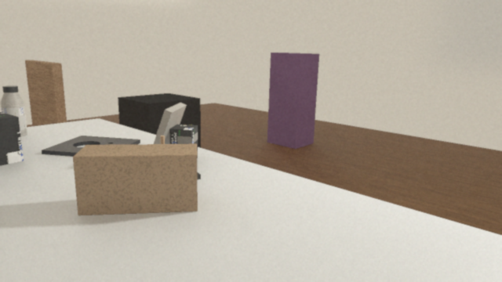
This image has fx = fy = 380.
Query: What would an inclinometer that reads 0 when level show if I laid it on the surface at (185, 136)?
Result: about 90 deg
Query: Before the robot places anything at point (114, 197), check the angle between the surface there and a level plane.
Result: about 90 deg
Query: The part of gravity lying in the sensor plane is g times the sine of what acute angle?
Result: about 76 deg
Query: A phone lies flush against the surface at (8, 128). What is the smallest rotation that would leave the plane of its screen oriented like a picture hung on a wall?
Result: about 0 deg
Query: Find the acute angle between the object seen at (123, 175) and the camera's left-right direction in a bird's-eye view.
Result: about 8 deg
